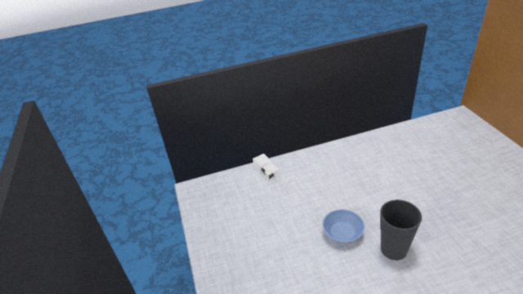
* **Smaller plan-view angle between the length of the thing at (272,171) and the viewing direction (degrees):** 26
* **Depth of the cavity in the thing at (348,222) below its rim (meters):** 0.019
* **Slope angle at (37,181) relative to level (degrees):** 90
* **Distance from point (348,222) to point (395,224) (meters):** 0.096
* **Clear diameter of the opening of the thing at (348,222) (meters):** 0.077
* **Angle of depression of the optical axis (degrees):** 39
